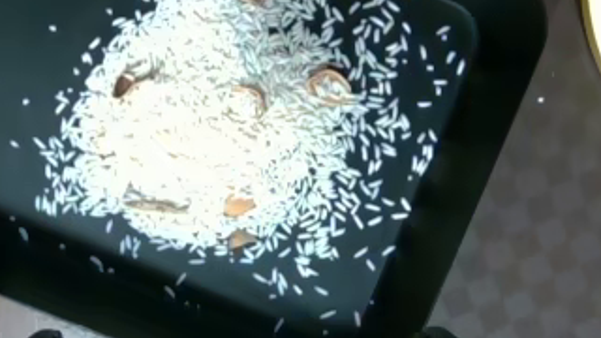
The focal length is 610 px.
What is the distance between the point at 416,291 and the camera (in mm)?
260

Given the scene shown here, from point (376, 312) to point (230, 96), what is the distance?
0.114 metres

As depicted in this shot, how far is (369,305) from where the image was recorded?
27.7 centimetres

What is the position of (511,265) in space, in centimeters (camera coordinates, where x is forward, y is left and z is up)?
(28.2, -9.2, -4.2)

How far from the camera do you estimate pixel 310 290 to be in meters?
0.273

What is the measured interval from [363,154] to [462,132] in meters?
0.043

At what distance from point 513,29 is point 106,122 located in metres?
0.171

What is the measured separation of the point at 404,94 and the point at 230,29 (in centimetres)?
8.0

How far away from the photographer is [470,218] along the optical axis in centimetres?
25.0

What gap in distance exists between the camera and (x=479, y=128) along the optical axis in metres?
0.258

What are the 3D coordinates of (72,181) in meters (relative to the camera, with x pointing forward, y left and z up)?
(0.255, 0.099, -0.005)

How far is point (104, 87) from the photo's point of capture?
25.2 cm

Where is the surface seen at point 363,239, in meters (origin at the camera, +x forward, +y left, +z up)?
(0.273, -0.026, -0.031)

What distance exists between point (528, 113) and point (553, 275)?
0.239 feet

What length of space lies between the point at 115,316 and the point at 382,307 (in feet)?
0.373

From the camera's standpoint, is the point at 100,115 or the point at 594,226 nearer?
the point at 100,115

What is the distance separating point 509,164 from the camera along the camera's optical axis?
0.910 feet

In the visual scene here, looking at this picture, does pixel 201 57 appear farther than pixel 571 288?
No

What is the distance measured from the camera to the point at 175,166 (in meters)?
0.258

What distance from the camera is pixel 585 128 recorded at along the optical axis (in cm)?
28.0

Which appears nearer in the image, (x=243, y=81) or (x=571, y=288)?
(x=243, y=81)
